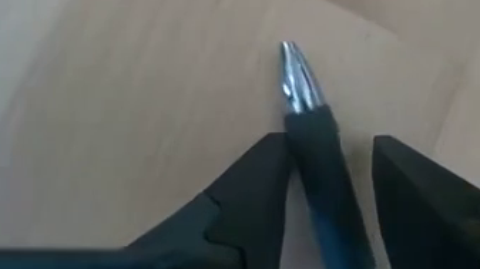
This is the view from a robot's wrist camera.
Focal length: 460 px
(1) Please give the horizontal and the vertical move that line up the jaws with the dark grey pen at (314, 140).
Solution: left 0.2 in and up 0.5 in
